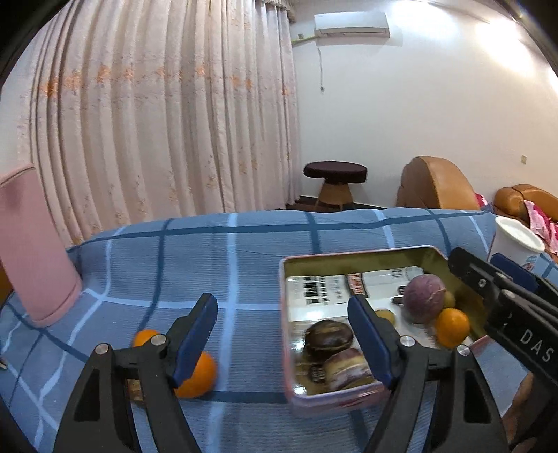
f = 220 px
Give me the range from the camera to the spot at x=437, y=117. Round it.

61 inches.

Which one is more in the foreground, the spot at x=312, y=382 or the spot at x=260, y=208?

The spot at x=312, y=382.

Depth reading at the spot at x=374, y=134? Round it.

78 inches.

